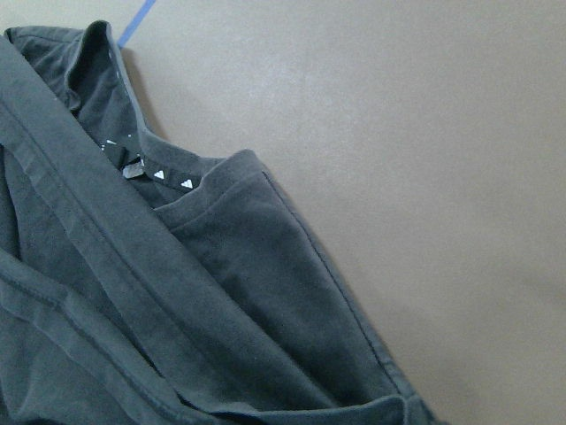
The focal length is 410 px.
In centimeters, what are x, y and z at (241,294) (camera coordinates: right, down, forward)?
(-2.1, 4.1, 20.3)

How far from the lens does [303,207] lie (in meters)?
0.213

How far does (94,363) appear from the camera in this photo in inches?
8.68

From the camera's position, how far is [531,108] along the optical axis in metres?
0.181

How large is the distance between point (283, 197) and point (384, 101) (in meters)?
0.072

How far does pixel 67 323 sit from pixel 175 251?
0.087m

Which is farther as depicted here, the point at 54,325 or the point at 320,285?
the point at 54,325

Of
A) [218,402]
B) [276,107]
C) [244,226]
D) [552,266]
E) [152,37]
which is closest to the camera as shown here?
[552,266]

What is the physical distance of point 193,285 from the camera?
206 millimetres

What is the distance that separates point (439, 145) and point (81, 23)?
319mm

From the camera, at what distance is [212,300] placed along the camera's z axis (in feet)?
0.655

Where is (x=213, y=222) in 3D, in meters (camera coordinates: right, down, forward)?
(-0.038, 0.006, 0.217)

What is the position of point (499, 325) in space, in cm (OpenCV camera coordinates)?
(8.6, 4.6, 16.3)

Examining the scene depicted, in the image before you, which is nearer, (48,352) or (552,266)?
(552,266)

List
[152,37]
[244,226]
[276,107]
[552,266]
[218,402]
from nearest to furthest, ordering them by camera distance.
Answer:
[552,266], [218,402], [244,226], [276,107], [152,37]

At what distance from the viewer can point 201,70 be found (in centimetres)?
27.3

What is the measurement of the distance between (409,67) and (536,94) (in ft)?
0.198

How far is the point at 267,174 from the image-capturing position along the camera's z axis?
21.2 centimetres

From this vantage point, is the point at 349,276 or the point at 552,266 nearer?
the point at 552,266

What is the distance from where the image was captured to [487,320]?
165 millimetres

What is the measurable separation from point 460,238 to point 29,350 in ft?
0.827

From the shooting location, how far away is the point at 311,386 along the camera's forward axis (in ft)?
0.566

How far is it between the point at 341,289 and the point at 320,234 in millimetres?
32
